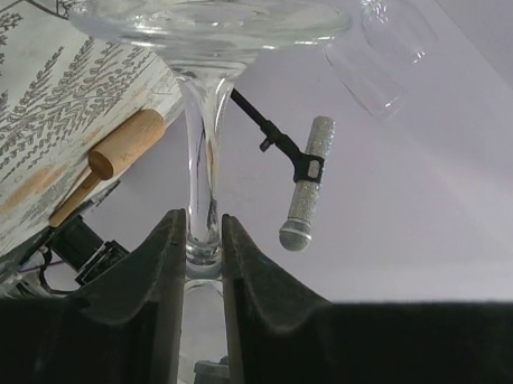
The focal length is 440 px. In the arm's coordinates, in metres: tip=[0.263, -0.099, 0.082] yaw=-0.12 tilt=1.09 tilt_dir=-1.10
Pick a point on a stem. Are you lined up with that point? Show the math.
Stem: at (199, 91)
Spot straight below the gripper: (49, 81)
Error right in the image ≈ 0.031 m
Error up in the image ≈ 0.010 m (measured in the arm's xy plane; from this camera angle, the point appears below the landing spot)
Image right, in the arm's axes = (cos(yaw), sin(yaw)) = (cos(-0.12), sin(-0.12)) = (0.993, -0.120)
Image up, in the arm's axes = (-sin(yaw), cos(yaw)) = (0.120, 0.993)
Move = error right × image right + error up × image up = 0.031 × (0.993, -0.120) + 0.010 × (0.120, 0.993) = (0.032, 0.006) m
Target = tip + move = (0.263, -0.099) + (0.032, 0.006) = (0.295, -0.093) m
Length of the move = √(0.032² + 0.006²) = 0.033 m
Lined up (within 0.02 m)? 0.033 ≥ 0.02, so no
